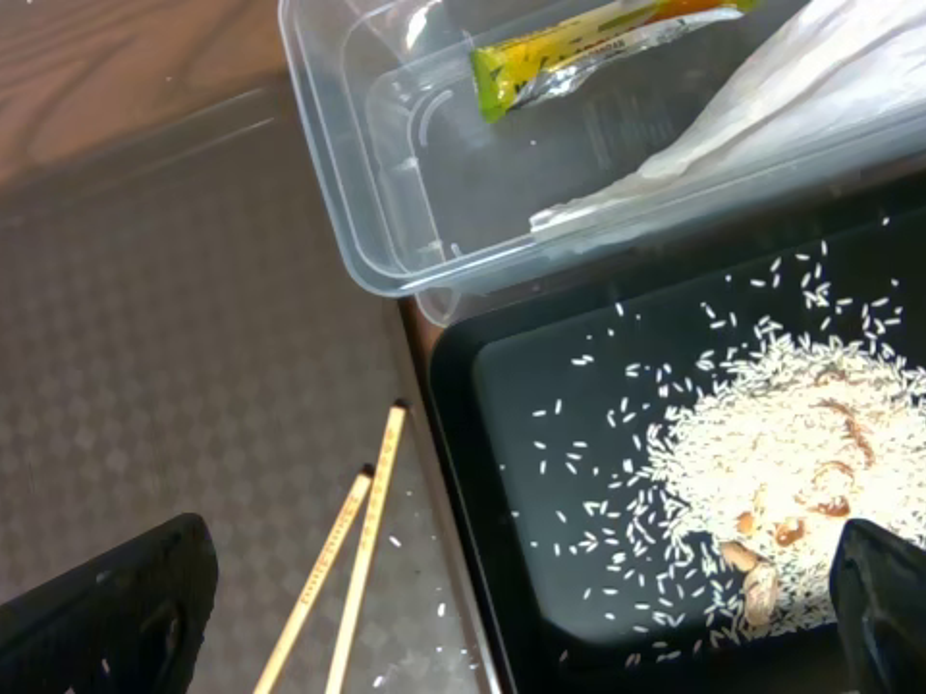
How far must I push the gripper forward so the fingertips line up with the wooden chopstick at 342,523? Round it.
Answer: About 0.18 m.
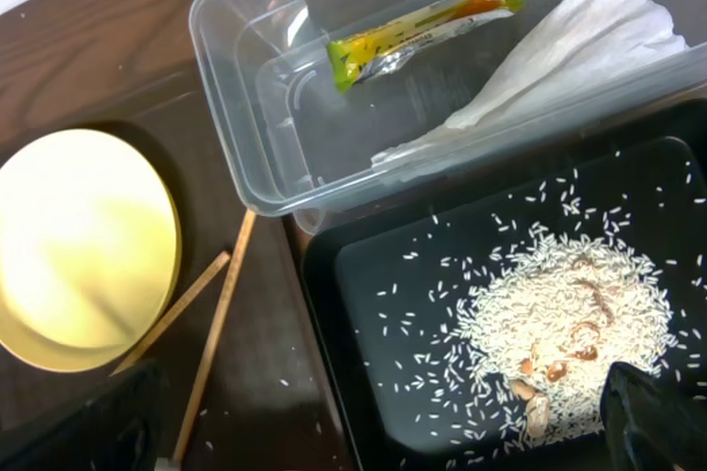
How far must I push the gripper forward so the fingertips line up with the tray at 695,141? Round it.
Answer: About 0.20 m.
